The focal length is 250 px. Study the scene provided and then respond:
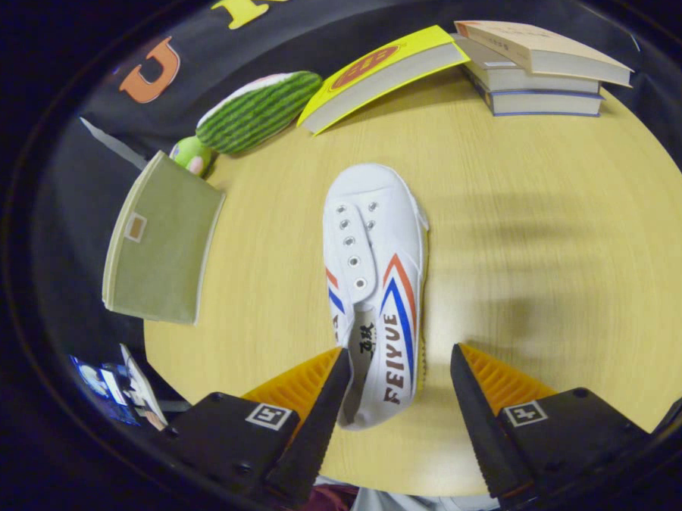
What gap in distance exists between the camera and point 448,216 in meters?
0.21

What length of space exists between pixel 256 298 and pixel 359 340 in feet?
0.56

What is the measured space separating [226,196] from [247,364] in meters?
0.33

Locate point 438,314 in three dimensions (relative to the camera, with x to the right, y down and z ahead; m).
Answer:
(0.076, 0.055, 0.182)

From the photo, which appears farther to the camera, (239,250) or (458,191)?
(239,250)

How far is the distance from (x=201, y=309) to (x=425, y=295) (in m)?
0.35

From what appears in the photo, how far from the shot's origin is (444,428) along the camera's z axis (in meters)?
0.14

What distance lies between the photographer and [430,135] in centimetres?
25.6

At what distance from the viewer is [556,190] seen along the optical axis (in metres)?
0.16

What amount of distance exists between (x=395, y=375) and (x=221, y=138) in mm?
511

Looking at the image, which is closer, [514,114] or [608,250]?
[608,250]

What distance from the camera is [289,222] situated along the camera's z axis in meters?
0.31

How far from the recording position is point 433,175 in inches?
9.14

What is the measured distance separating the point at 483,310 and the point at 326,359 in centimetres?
12.5

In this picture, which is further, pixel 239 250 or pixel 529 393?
pixel 239 250

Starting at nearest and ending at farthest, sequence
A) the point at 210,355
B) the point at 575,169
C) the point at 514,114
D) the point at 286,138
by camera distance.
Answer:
the point at 575,169, the point at 514,114, the point at 210,355, the point at 286,138

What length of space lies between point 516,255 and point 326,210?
170 millimetres

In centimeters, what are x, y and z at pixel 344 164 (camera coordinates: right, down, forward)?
(0.0, -13.4, 30.2)

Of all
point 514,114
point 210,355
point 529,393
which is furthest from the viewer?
point 210,355

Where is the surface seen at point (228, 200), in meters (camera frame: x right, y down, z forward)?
(-0.213, -0.114, 0.417)

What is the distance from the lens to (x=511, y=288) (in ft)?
0.53

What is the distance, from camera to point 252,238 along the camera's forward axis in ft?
1.09

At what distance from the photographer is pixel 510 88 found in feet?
0.56
